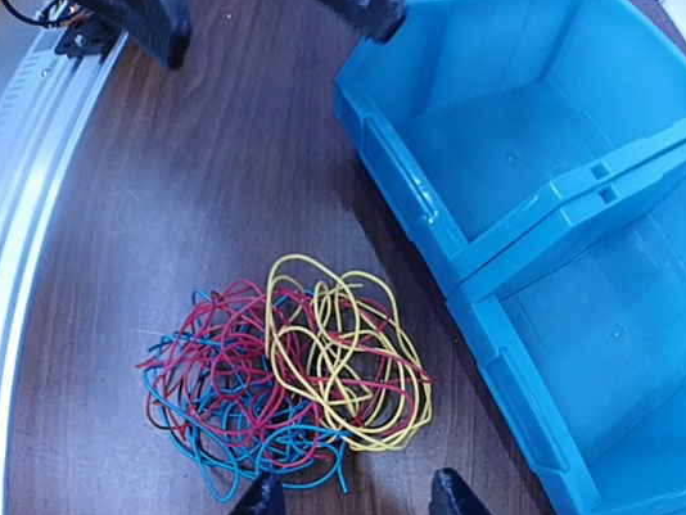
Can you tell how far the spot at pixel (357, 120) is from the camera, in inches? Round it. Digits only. 10
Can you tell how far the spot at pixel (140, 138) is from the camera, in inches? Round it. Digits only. 12
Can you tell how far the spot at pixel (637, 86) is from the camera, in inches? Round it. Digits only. 11
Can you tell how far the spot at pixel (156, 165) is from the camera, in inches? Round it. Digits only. 12
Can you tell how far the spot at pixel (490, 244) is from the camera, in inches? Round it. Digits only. 8
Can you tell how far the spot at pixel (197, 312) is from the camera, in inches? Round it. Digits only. 9
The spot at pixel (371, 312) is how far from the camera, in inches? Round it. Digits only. 10
